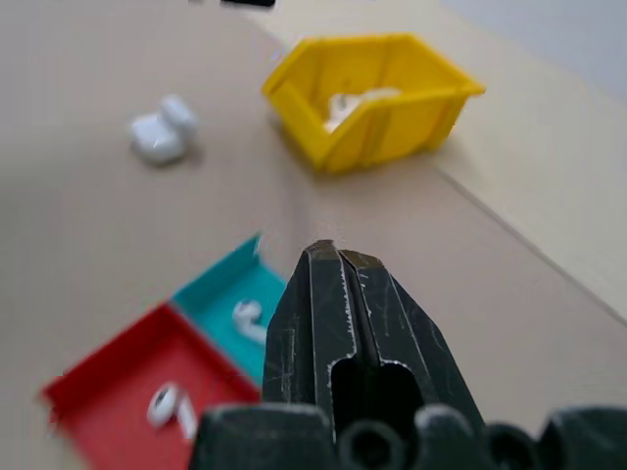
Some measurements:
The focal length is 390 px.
[request] What horizontal direction, left or right, takes the blue tray at (240, 276) to the bin at (390, 127) in this picture?
[reply] right
[request] If you start at the bin at (390, 127) and move toward the blue tray at (240, 276) in the picture, do you go down or up?
[reply] down
[request] Is the width of the bin at (390, 127) larger than 130 mm? Return a boolean.
[reply] True
